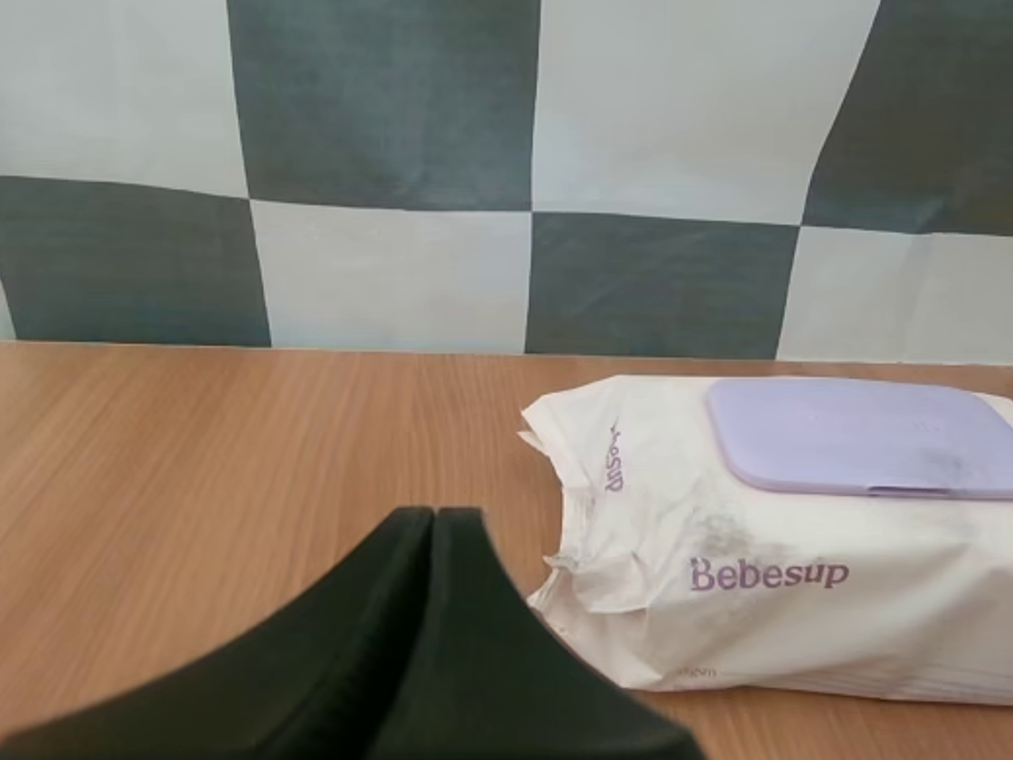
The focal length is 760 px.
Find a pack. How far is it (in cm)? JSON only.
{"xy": [838, 553], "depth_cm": 23.4}
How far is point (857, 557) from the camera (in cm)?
23.5
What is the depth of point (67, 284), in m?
0.439
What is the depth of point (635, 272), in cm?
44.5
